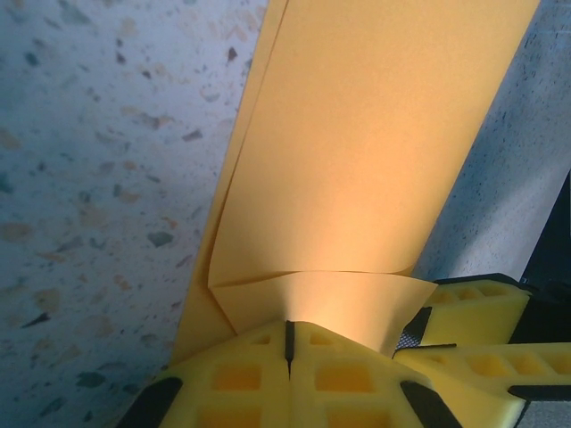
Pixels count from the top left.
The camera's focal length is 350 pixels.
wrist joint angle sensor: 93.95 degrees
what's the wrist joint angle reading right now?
93.95 degrees
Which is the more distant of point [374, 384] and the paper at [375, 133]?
The paper at [375, 133]
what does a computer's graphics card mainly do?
it mainly renders the images and video that show up on the screen.
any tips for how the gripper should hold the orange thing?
pinch it gently so it doesn't crease
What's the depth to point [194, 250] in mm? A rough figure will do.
About 64 millimeters
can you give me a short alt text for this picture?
a yellow gripper reaches the end of a folded orange sheet on a pale speckled surface.
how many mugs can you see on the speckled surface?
none at all
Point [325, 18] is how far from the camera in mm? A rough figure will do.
About 64 millimeters
